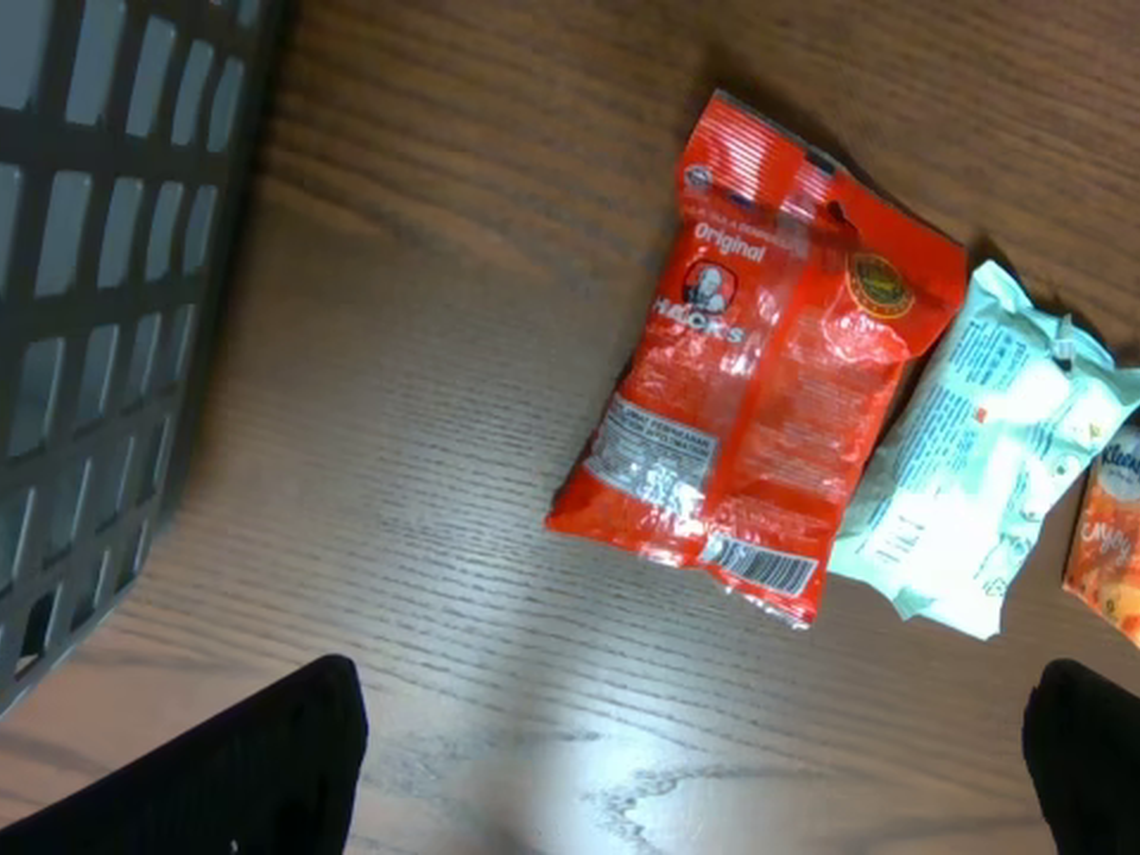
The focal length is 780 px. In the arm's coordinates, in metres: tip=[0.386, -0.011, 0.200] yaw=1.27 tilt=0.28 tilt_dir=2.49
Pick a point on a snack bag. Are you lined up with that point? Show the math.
Snack bag: pixel (808, 298)
Spot straight below the gripper: (634, 428)
Gap right in the picture ≈ 0.058 m
Gap up in the picture ≈ 0.046 m
Picture right, in the arm's axes = (cos(yaw), sin(yaw)) = (cos(1.27), sin(1.27)) = (0.296, 0.955)
Picture up, in the arm's axes = (-sin(yaw), cos(yaw)) = (-0.955, 0.296)
Move = gap right · picture right + gap up · picture up = 0.058 · (0.296, 0.955) + 0.046 · (-0.955, 0.296) = (-0.027, 0.069) m
Target = tip + move = (0.386, -0.011) + (-0.027, 0.069) = (0.359, 0.058) m
Distance to move = √((-0.027)² + 0.069²) = 0.074 m
Lined up (within 0.02 m)? 0.074 ≥ 0.02, so no
